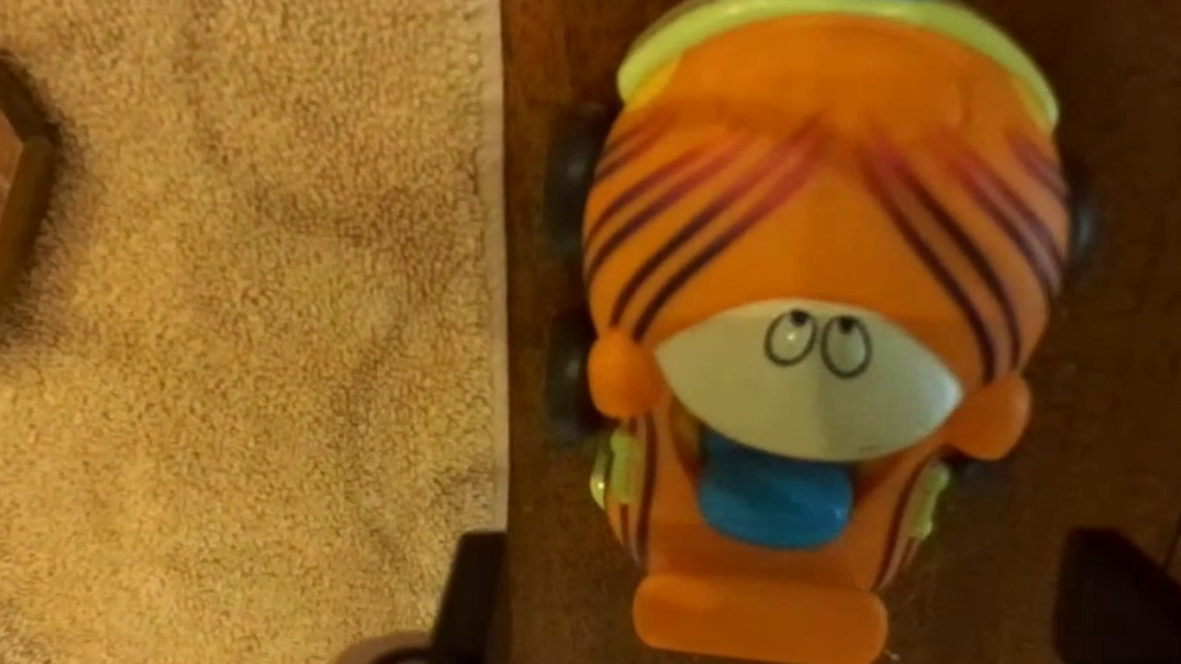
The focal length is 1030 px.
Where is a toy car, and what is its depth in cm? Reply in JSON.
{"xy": [828, 213], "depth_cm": 14.7}
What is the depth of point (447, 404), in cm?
24.4
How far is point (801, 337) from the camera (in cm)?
15.1
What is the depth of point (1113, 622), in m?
0.143
